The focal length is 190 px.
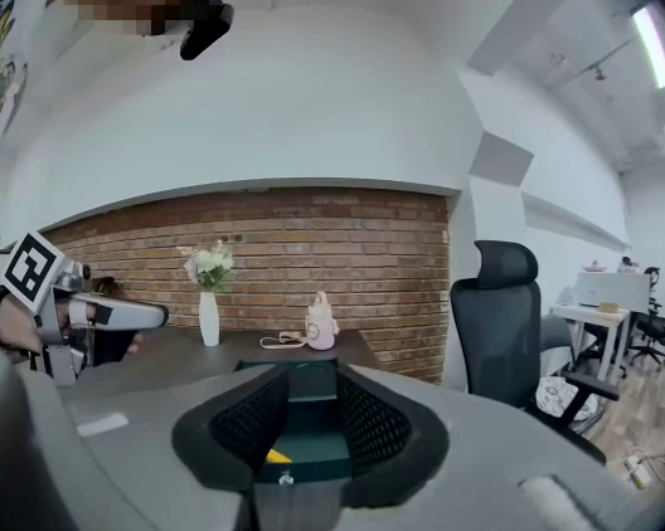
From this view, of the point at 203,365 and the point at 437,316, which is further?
the point at 437,316

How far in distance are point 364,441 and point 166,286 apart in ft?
3.653

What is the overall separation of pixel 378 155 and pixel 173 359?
43.61 inches

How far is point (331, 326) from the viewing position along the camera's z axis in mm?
650

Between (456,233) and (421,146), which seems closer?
(421,146)

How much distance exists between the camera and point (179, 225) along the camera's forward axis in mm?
778

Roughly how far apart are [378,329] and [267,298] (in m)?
0.547

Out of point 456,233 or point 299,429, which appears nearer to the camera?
point 299,429

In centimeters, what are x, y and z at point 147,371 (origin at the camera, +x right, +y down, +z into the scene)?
(-53.1, 31.2, 35.6)

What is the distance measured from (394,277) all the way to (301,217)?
523 millimetres

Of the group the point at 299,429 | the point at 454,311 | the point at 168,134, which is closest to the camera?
the point at 299,429

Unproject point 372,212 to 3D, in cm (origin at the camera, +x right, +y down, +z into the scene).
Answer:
(19.1, -25.4, 89.2)

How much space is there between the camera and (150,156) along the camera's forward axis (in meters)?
0.629

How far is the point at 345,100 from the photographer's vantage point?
2.432 ft

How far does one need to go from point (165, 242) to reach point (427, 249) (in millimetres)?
1349

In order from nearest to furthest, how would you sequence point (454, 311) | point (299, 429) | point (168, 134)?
1. point (299, 429)
2. point (454, 311)
3. point (168, 134)

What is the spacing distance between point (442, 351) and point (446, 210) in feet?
2.490

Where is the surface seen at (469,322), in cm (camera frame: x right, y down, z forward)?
(44.1, 17.7, 53.6)

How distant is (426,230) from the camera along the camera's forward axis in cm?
92.6

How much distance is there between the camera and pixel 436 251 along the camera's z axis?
93.1 centimetres

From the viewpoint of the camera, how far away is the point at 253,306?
820mm

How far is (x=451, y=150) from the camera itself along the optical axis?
0.799 meters

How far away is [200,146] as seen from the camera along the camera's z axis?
665mm
